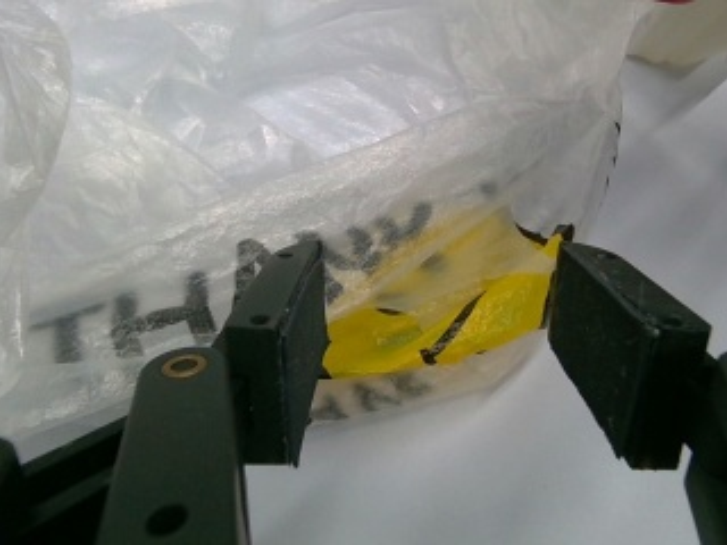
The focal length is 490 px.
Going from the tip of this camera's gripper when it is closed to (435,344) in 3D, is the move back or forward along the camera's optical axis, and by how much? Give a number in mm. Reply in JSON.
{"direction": "forward", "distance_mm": 26}

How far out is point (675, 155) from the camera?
267 mm

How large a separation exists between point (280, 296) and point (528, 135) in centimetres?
12.8

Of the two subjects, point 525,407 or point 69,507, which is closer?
point 69,507

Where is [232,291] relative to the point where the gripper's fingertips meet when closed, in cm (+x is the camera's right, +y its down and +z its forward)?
(-5.1, 0.3, 2.3)

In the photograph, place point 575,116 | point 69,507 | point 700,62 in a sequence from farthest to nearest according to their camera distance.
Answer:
1. point 700,62
2. point 575,116
3. point 69,507

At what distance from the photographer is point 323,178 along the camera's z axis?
0.14 m

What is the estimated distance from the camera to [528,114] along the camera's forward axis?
17.4 centimetres

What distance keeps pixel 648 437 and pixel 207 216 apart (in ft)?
0.37

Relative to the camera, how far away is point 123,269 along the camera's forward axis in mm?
133

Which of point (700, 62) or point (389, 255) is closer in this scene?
point (389, 255)

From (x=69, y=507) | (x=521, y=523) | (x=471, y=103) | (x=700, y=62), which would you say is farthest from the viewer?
(x=700, y=62)

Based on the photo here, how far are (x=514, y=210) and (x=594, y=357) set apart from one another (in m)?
0.10

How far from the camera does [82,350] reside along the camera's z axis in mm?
128

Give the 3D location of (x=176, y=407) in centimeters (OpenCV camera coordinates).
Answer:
(-2.4, 1.7, 6.5)

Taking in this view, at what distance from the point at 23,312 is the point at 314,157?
0.10m

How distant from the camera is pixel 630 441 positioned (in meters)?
0.08

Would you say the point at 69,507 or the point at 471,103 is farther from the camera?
the point at 471,103

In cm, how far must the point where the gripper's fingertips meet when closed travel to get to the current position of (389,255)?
3.7

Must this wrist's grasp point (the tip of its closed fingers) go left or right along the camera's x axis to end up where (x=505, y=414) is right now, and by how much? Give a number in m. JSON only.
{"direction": "right", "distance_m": 0.034}

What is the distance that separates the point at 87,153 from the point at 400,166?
0.09 meters

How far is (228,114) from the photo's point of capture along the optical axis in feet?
0.59

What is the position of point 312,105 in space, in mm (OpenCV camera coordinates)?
(-22, -73, 216)

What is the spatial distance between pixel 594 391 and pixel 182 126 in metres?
0.15

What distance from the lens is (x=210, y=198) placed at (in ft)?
0.51

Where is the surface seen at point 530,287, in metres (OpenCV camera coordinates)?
(0.050, 0.004, 0.146)

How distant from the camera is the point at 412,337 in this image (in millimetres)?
136
